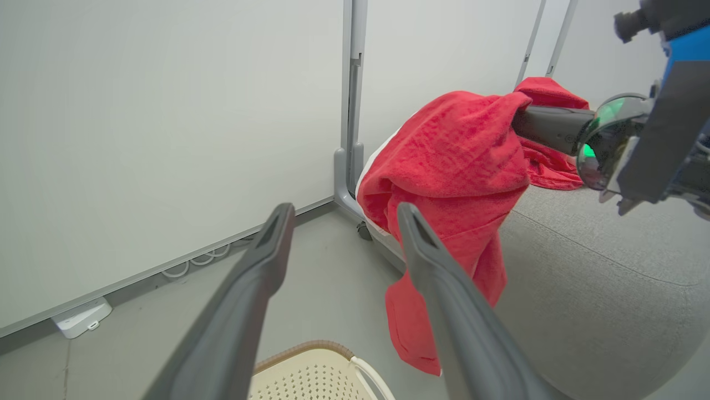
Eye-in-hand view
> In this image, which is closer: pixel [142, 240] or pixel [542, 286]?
pixel [542, 286]
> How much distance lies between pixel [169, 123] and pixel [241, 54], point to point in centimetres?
19.8 cm
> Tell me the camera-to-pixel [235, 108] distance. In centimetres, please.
58.1 cm
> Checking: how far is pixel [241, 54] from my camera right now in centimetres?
54.4 cm
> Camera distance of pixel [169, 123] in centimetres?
51.3 cm
